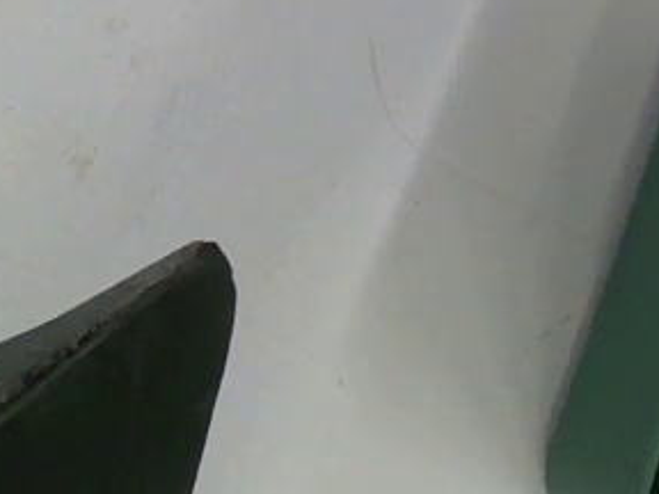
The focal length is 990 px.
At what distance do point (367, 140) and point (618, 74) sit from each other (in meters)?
0.11

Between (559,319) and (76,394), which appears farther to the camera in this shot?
(559,319)

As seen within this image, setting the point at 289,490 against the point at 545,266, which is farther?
the point at 545,266

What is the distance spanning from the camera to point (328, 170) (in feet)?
1.16

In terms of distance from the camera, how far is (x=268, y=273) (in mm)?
344

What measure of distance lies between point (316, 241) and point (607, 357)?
0.11 meters

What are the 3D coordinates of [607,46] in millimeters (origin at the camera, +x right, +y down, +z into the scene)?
(113, -81, 384)

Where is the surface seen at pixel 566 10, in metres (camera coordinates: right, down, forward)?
(0.095, -0.095, 0.381)

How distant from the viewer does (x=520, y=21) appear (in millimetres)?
376

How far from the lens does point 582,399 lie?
13.77 inches

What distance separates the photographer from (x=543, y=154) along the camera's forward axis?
373 millimetres

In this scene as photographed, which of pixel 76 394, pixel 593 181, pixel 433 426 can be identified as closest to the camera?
pixel 76 394

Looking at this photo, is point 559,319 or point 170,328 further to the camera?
point 559,319

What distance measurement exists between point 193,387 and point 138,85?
0.21 meters

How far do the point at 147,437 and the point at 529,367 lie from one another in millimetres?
257

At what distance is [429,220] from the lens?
14.14 inches

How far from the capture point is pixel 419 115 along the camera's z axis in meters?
0.36

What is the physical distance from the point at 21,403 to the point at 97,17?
262mm

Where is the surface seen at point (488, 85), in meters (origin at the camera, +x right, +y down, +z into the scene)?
(0.061, -0.062, 0.370)

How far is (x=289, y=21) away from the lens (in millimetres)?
353

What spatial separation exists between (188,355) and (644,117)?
29.4 centimetres

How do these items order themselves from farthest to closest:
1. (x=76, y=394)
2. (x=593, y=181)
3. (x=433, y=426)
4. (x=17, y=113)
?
(x=593, y=181) > (x=433, y=426) > (x=17, y=113) > (x=76, y=394)

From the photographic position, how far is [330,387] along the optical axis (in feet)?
1.13
